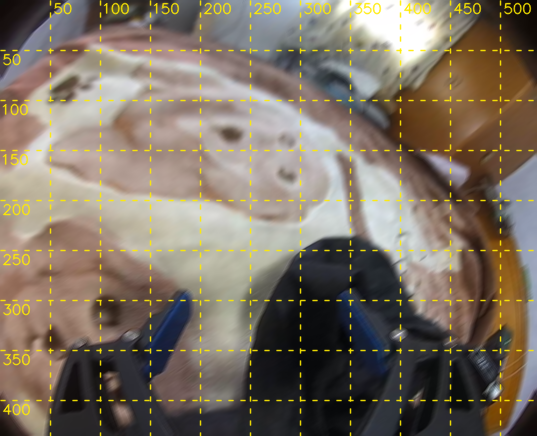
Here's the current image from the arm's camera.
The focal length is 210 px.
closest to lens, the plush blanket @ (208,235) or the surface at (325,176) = plush blanket @ (208,235)
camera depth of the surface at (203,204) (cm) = 23
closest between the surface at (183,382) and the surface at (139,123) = surface at (183,382)
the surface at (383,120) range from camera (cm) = 98
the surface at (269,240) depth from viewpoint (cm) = 25
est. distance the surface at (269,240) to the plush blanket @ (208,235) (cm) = 8
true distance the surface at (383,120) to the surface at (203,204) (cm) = 128
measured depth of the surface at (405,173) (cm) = 61
